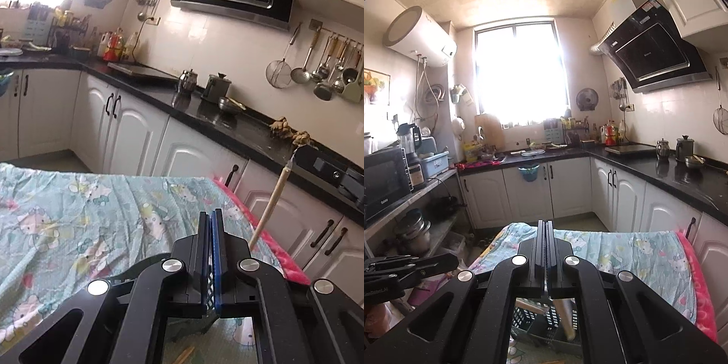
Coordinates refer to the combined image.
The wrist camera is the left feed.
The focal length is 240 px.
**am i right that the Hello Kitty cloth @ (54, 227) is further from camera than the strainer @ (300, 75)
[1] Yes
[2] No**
2

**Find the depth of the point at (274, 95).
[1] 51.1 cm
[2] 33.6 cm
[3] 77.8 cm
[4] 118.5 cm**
4

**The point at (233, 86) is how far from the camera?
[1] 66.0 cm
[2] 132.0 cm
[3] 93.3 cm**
2

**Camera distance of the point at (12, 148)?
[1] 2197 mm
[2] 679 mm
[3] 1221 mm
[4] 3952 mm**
3

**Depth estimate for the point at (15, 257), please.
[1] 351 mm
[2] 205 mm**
1

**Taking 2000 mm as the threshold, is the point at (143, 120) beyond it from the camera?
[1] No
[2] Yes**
1

